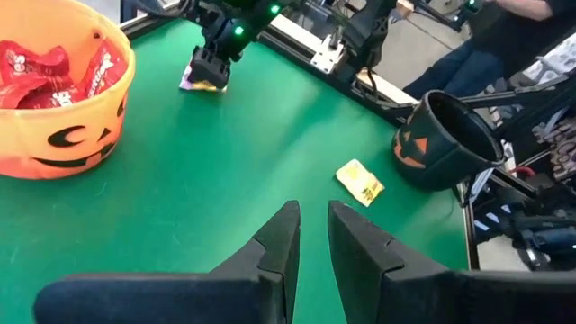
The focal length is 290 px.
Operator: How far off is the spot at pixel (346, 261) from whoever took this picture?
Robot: 8.2 cm
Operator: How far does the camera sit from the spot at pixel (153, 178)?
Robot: 37.6 cm
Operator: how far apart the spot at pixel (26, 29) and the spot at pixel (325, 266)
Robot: 45.1 cm
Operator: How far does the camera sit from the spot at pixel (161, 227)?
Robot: 34.5 cm
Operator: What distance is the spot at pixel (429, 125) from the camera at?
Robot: 49.5 cm
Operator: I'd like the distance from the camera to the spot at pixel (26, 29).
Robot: 31.5 cm
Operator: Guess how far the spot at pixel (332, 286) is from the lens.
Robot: 38.7 cm
